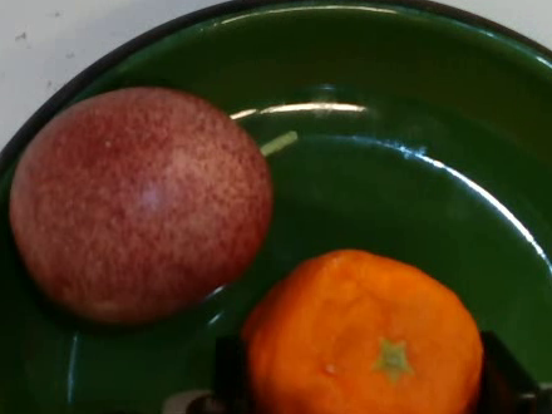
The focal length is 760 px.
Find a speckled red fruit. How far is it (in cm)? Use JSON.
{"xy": [142, 195], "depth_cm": 17.6}
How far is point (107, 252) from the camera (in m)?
0.177
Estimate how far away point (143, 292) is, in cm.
18.3
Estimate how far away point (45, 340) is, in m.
0.219
